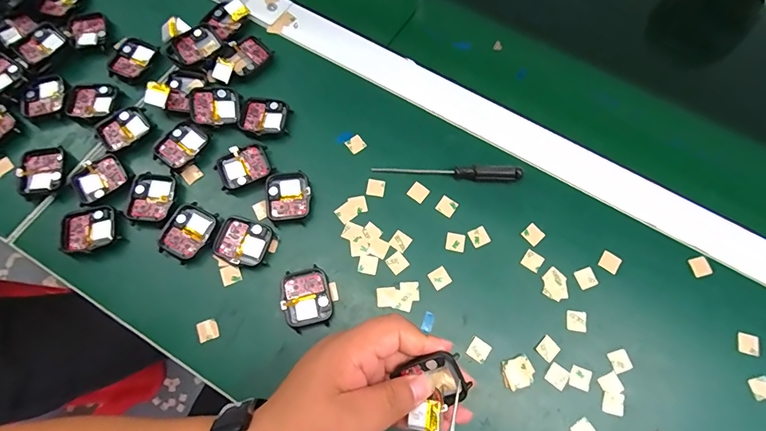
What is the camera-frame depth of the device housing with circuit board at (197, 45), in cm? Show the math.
Edges: (170, 58), (216, 35)
Actual size across the view ≈ 5.0 cm
Size in pixels = √((216 - 170)² + (58 - 35)²) = 51 px
Focal length ≈ 400 px
Depth = focal length × actual size / size in pixels = 400 × 5.0 / 51 = 39.2 cm
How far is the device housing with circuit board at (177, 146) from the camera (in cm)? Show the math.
Edges: (197, 126), (165, 164)
Actual size across the view ≈ 4.5 cm
Size in pixels = √((197 - 165)² + (164 - 126)²) = 50 px
Depth = focal length × actual size / size in pixels = 400 × 4.5 / 50 = 36.0 cm
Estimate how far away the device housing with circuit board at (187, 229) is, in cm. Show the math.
Edges: (201, 208), (174, 257)
Actual size across the view ≈ 4.7 cm
Size in pixels = √((201 - 174)² + (257 - 208)²) = 56 px
Depth = focal length × actual size / size in pixels = 400 × 4.7 / 56 = 33.6 cm
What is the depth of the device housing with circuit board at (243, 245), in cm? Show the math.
Edges: (216, 235), (267, 249)
Actual size across the view ≈ 4.4 cm
Size in pixels = √((267 - 216)² + (249 - 235)²) = 53 px
Depth = focal length × actual size / size in pixels = 400 × 4.4 / 53 = 33.2 cm
